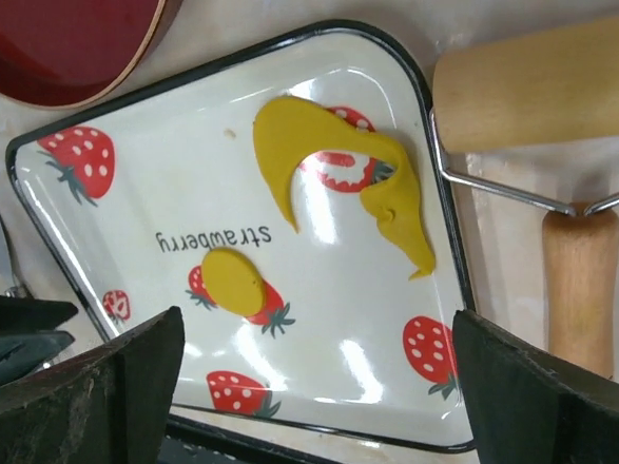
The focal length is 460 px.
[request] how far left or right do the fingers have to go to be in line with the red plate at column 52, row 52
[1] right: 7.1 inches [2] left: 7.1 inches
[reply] [2] left: 7.1 inches
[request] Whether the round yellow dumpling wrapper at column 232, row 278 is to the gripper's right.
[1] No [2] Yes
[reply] [1] No
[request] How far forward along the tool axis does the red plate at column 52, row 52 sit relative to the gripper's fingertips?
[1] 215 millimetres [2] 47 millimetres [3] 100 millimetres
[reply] [1] 215 millimetres
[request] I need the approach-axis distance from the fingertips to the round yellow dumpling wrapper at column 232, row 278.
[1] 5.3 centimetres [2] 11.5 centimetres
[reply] [2] 11.5 centimetres
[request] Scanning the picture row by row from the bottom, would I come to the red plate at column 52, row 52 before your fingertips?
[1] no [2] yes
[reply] [1] no
